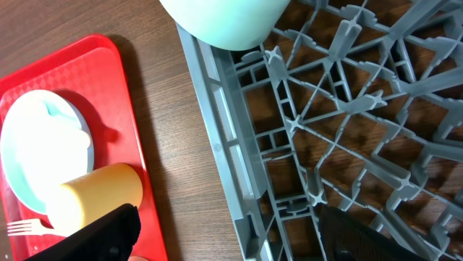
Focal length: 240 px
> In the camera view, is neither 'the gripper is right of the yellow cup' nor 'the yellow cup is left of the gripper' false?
yes
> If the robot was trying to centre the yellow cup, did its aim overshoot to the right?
yes
